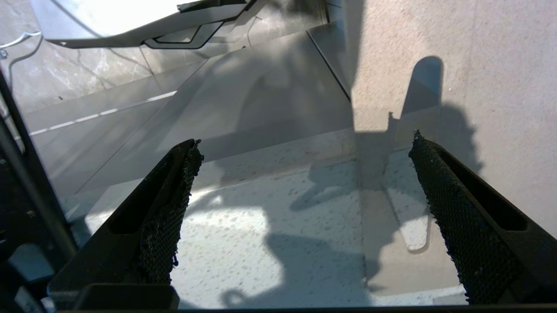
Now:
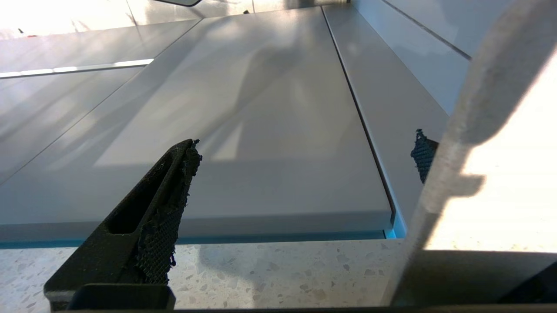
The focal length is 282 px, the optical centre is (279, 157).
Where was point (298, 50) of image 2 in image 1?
[290, 63]
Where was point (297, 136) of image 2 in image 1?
[298, 110]
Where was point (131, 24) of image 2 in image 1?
[149, 74]
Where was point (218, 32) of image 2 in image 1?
[222, 66]
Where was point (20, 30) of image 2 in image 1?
[60, 97]
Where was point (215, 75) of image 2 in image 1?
[229, 91]
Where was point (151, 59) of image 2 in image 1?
[175, 91]
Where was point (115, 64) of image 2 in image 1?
[147, 100]
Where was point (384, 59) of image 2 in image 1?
hidden
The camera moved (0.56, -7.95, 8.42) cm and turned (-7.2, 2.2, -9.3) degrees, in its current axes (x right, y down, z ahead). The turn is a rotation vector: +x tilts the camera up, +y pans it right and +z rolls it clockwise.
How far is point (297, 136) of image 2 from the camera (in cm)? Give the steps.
Same point in image 1: (298, 110)
Lens distortion: small
With the camera's turn undone = (298, 110) rotated by (7.2, -2.2, 9.3) degrees = (298, 76)
Shift in y = 76 - 136 = -60 px
Pixels from centre = 76 - 157 = -81 px
Depth = (focal length * move down - pixels from centre * move ahead) / shift = (282 * (-7.95) - (-81) * 8.42) / (-60) = (-2241.9 - (-682.02)) / (-60) = -1559.88 / (-60) = 26.0 cm
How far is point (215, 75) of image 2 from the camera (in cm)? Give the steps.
Same point in image 1: (229, 91)
Lens distortion: small
With the camera's turn undone = (229, 91) rotated by (7.2, -2.2, 9.3) degrees = (230, 43)
Shift in y = 43 - 75 = -32 px
Pixels from centre = 43 - 157 = -114 px
Depth = (focal length * move down - pixels from centre * move ahead) / shift = (282 * (-7.95) - (-114) * 8.42) / (-32) = (-2241.9 - (-959.88)) / (-32) = -1282.02 / (-32) = 40.1 cm
